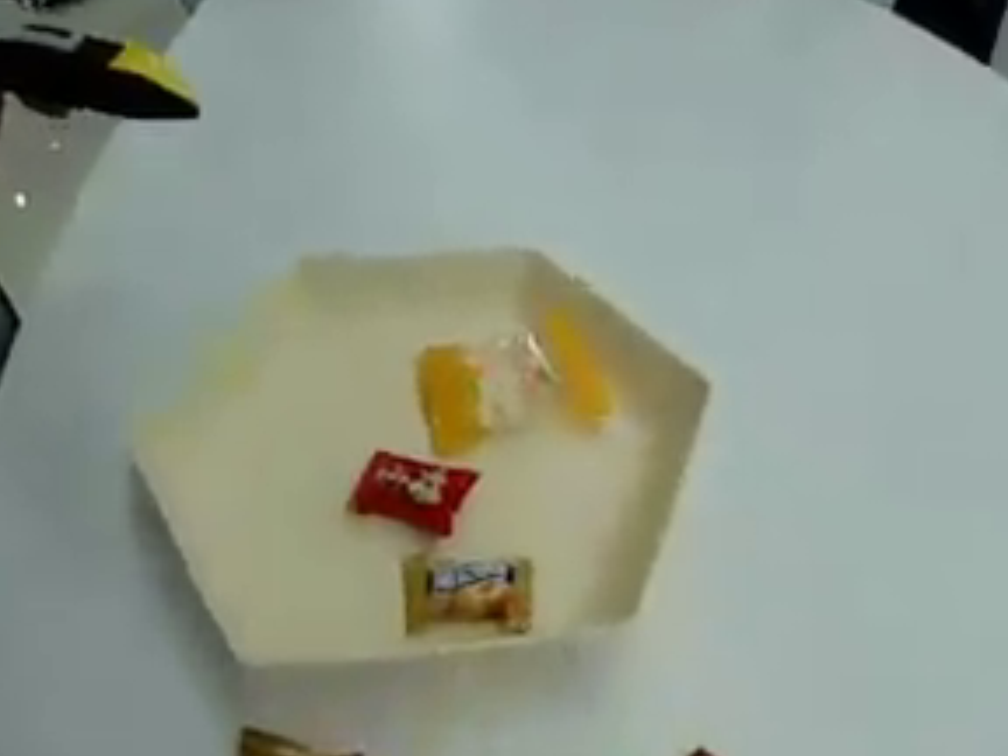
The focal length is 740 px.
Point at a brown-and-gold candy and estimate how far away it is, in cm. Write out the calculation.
Position in the image: (467, 596)
Endpoints: (404, 596), (533, 596)
Span in pixels = 533 − 404 = 129 px
Physical span ≈ 4.3 cm
Depth = focal length × physical span / span in pixels = 740 × 4.3 / 129 = 24.7 cm
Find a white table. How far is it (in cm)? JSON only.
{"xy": [960, 383], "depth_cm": 35.8}
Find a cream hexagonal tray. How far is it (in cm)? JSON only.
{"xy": [257, 614], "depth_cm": 23.1}
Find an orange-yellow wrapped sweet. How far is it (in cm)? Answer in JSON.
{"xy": [502, 379], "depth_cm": 28.9}
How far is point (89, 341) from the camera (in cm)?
32.1
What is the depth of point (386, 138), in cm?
47.9
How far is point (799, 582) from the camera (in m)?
0.267
